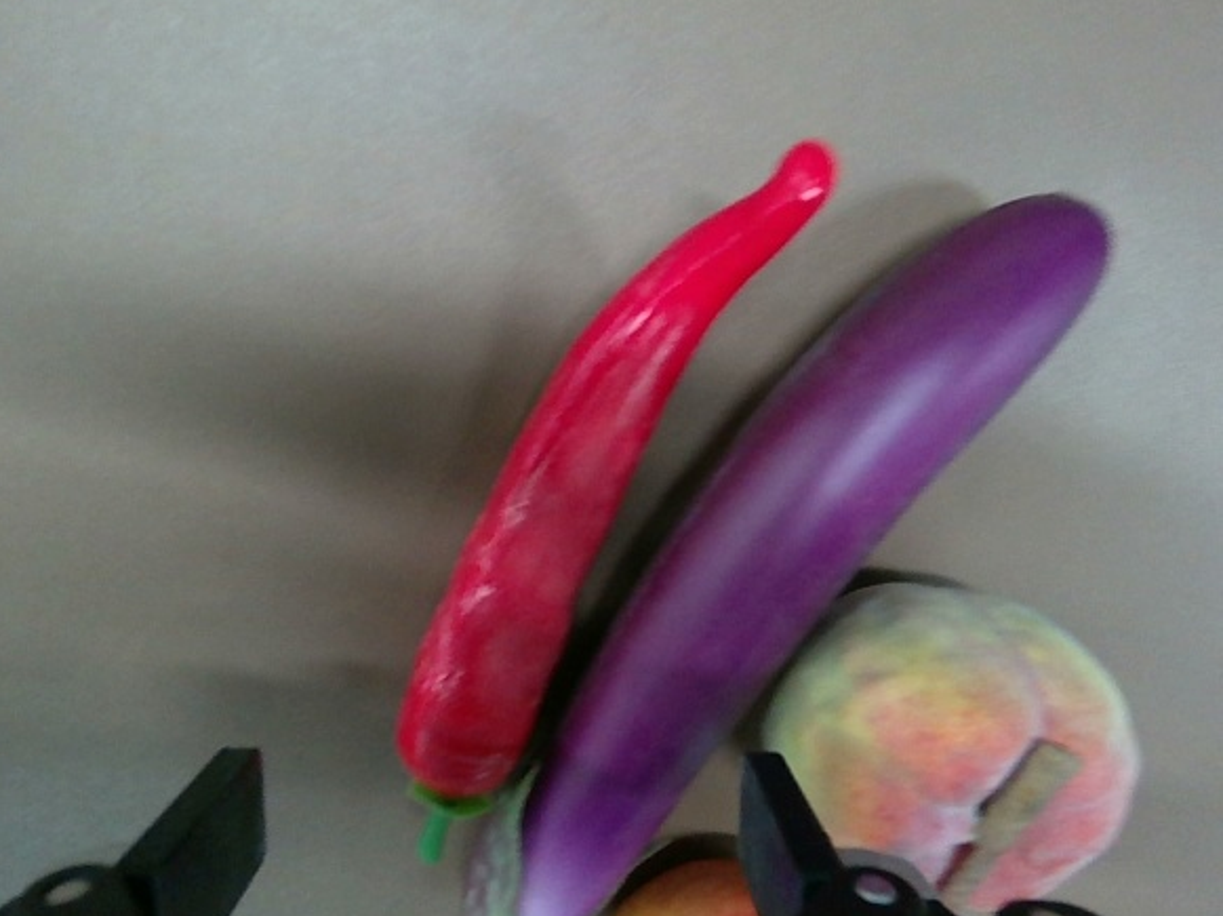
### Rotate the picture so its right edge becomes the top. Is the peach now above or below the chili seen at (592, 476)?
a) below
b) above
b) above

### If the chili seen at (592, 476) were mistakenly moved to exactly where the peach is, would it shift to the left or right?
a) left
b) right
b) right

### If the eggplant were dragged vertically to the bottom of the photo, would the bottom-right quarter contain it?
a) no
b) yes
b) yes

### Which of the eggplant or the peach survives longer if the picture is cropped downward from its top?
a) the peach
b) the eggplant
a) the peach

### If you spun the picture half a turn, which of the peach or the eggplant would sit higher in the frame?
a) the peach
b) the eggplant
a) the peach

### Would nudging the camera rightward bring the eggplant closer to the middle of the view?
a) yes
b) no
a) yes

